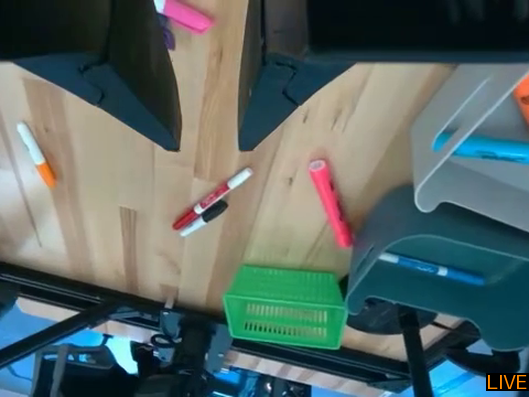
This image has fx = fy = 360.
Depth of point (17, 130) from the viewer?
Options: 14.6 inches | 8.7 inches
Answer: 14.6 inches
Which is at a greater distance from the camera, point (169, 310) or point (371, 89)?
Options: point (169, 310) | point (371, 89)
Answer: point (169, 310)
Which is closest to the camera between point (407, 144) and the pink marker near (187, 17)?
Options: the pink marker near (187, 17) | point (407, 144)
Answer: the pink marker near (187, 17)
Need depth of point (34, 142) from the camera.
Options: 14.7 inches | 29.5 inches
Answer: 14.7 inches
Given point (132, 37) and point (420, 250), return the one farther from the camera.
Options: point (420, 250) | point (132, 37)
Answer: point (420, 250)
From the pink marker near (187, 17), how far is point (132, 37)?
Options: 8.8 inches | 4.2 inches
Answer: 8.8 inches
